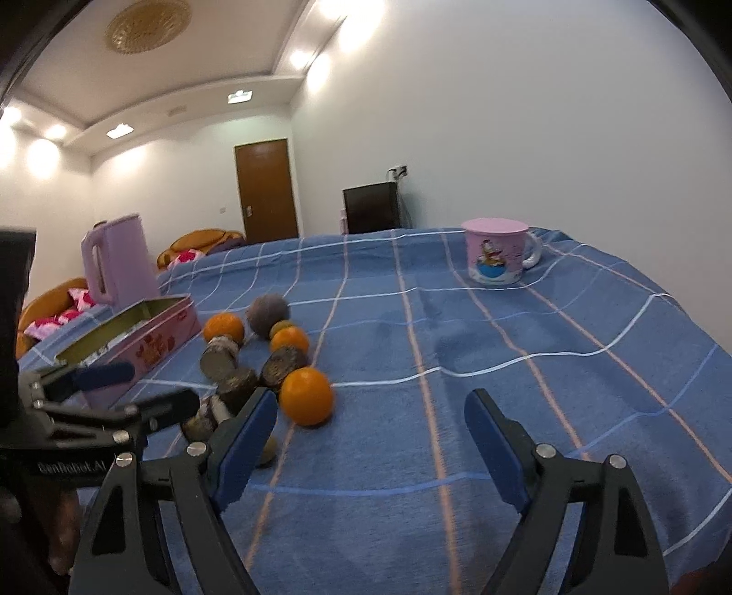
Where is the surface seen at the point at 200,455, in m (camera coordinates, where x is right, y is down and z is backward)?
(-0.049, 0.041, -0.063)

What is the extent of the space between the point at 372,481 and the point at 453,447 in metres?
0.046

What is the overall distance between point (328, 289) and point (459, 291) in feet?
0.625

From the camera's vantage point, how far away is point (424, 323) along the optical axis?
10.89 inches

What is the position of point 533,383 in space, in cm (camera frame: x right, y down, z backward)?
(11.7, 4.9, -17.1)

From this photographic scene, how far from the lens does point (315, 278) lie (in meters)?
0.471

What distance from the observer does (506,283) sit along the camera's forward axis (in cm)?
37.0

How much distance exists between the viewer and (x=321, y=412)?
162 mm

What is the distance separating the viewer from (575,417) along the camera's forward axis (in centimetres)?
13.4

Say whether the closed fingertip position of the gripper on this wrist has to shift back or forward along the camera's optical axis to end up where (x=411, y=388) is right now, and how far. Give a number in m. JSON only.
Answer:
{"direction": "forward", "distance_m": 0.059}

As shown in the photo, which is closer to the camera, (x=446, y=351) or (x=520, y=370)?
(x=520, y=370)

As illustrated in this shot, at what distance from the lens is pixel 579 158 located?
65.7cm

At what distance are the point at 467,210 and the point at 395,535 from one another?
142.7 centimetres

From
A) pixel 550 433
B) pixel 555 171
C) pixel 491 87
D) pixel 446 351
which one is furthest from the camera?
pixel 491 87

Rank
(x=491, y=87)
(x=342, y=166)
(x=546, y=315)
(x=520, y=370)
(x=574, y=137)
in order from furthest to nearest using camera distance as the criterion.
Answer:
1. (x=342, y=166)
2. (x=491, y=87)
3. (x=574, y=137)
4. (x=546, y=315)
5. (x=520, y=370)

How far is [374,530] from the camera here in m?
0.099

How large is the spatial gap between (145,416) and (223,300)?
0.378 metres

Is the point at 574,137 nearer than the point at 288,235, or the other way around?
the point at 574,137

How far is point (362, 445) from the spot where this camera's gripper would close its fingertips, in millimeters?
43

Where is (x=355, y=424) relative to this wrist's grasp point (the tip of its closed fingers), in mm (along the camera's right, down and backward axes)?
(-9, 31, -36)

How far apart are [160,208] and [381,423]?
4.739 metres

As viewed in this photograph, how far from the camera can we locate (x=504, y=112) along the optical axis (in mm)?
853

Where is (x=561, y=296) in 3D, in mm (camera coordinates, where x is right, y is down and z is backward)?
(234, -22, -283)

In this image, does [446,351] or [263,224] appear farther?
[263,224]

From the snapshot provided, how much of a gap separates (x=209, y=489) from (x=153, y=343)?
0.281 meters

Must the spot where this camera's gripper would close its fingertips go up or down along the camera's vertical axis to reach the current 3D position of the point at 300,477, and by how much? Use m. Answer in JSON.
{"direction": "down", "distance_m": 0.051}

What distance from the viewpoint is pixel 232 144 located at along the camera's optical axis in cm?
344.8
